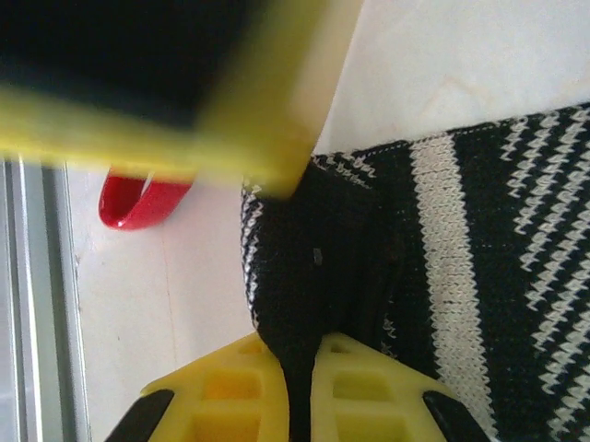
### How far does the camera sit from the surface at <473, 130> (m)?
Seen from the camera, the surface at <473, 130> lies at a depth of 0.088 metres.

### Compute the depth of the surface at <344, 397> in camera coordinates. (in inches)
Seen from the camera, the surface at <344, 397> lies at a depth of 2.7 inches.

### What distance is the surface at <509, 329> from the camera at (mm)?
The z-distance from the camera to the surface at <509, 329> is 82 millimetres.

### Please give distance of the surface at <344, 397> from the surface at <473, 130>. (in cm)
Going straight from the surface at <344, 397> to the surface at <473, 130> covers 6.9 centimetres.

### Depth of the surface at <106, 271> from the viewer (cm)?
The distance between the lens and the surface at <106, 271> is 15.1 centimetres.

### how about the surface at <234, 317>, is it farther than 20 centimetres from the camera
no

